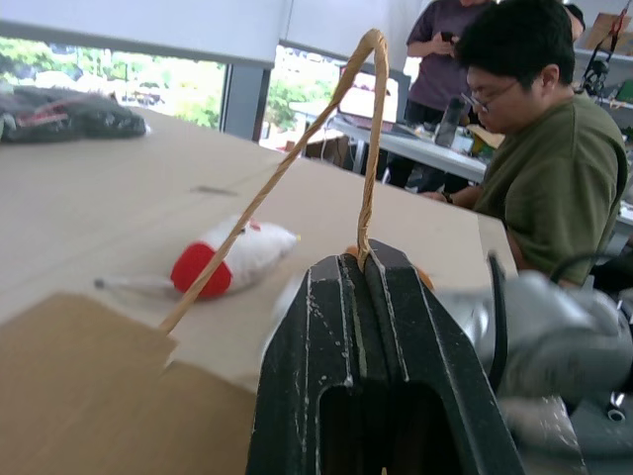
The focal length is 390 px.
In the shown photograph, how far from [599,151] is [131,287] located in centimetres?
85.4

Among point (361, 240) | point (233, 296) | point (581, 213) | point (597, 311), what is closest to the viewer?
point (361, 240)

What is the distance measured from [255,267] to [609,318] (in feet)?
0.738

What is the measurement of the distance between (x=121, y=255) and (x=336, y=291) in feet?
0.980

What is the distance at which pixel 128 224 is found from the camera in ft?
1.194

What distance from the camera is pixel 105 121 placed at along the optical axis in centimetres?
54.4

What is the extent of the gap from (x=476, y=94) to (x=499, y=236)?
40.1 cm

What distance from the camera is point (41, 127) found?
470mm

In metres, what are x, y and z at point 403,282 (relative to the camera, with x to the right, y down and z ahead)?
(0.015, 0.008, 0.072)

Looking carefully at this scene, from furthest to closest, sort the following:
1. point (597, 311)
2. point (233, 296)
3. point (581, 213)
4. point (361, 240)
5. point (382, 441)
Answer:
point (581, 213) → point (233, 296) → point (597, 311) → point (361, 240) → point (382, 441)

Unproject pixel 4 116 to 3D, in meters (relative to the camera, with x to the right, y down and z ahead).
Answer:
(-0.353, -0.136, 0.432)

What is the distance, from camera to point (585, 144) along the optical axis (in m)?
0.761

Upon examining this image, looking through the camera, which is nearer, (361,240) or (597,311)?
(361,240)

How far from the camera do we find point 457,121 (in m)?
1.313

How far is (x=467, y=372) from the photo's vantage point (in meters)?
0.058

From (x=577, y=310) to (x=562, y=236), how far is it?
0.604 metres

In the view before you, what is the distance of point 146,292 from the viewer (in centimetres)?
28.5

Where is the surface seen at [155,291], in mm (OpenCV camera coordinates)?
(-121, 40, 289)

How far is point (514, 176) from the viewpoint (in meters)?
0.840

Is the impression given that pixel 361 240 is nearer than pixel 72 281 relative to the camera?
Yes

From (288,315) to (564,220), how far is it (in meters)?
0.818

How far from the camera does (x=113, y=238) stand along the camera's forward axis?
1.105 feet

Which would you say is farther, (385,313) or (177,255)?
(177,255)
